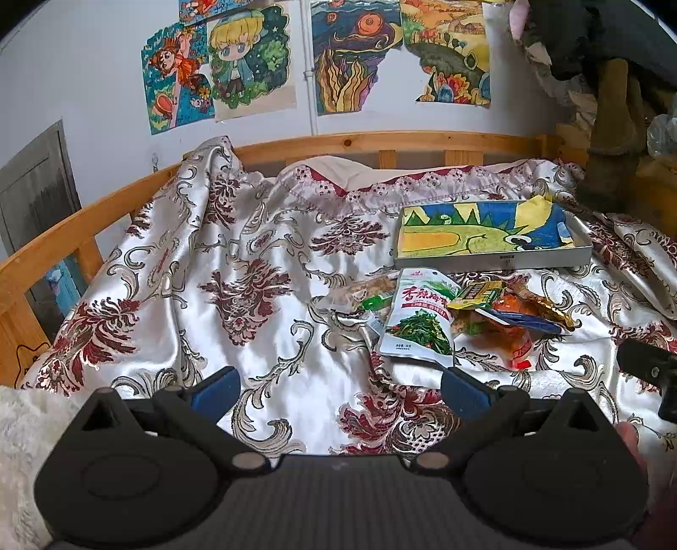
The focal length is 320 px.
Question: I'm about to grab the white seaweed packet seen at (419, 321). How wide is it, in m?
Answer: 0.079 m

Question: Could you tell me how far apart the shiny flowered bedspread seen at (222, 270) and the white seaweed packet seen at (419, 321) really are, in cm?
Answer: 33.0 cm

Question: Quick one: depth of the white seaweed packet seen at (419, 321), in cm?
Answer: 35.4 cm

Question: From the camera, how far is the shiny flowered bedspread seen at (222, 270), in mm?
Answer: 497 mm

